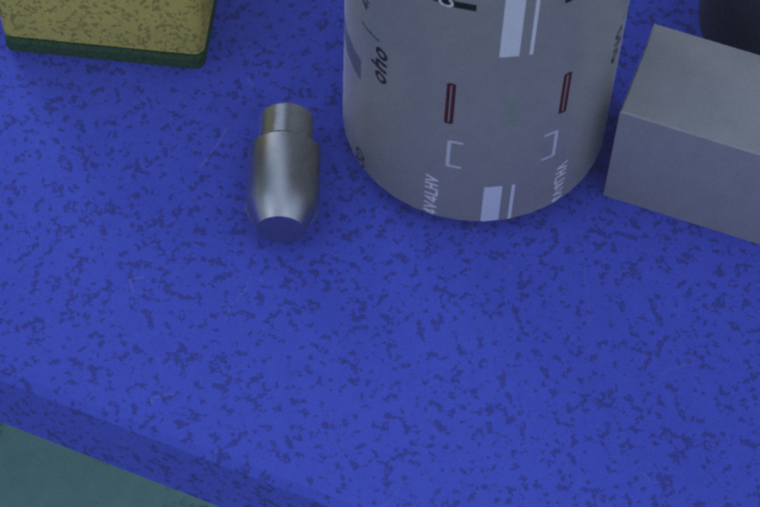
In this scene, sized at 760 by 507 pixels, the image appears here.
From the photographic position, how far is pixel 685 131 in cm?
57.5

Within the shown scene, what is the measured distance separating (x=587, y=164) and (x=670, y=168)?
2.5 cm

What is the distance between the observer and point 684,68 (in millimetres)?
586

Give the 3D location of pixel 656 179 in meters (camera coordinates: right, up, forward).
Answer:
(0.077, 0.021, 0.596)

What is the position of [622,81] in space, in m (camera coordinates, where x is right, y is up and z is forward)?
(0.072, 0.051, 0.634)

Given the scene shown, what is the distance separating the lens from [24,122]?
2.037 ft

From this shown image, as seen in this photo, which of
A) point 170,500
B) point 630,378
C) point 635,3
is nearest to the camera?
point 630,378

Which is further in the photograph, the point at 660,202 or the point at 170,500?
the point at 170,500

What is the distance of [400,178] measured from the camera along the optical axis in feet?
1.95

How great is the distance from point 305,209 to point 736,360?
4.91 inches

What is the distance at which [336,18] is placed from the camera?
2.115 feet

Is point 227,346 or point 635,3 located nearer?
point 227,346

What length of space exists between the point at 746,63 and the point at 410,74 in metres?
0.10

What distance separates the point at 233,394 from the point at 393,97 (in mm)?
90

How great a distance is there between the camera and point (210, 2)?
63.1cm

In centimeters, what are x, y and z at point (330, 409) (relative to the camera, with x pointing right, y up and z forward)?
(-1.3, -4.2, 57.2)

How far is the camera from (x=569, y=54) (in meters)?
0.54

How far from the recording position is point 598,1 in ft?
1.75

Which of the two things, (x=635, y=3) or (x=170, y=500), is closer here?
(x=635, y=3)

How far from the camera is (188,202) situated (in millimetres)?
607

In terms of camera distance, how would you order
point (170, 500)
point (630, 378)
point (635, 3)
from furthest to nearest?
point (170, 500)
point (635, 3)
point (630, 378)

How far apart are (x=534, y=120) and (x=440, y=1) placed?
5.4 centimetres
